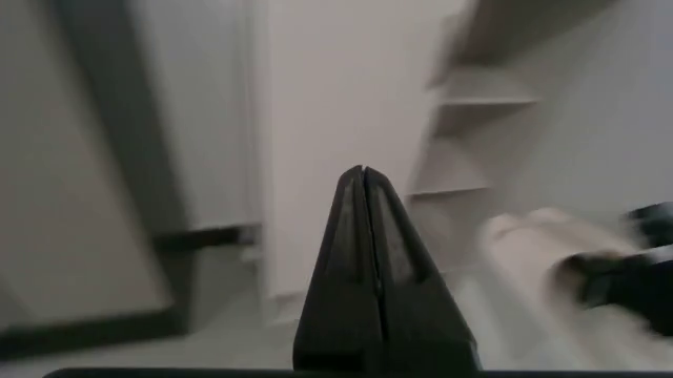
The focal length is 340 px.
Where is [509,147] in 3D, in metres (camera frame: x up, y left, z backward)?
(0.078, -0.294, -0.567)

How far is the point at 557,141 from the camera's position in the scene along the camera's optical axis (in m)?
0.52

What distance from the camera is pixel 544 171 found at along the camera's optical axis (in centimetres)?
53.8

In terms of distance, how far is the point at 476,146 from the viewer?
2.020 ft

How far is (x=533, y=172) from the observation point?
0.55 meters

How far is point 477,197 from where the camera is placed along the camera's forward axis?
0.64m

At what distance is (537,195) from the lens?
553 mm

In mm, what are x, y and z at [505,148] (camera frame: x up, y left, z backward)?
(77, -289, -572)

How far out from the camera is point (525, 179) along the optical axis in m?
0.56

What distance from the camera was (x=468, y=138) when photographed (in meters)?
0.63

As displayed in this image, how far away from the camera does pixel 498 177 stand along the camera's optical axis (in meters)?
0.59
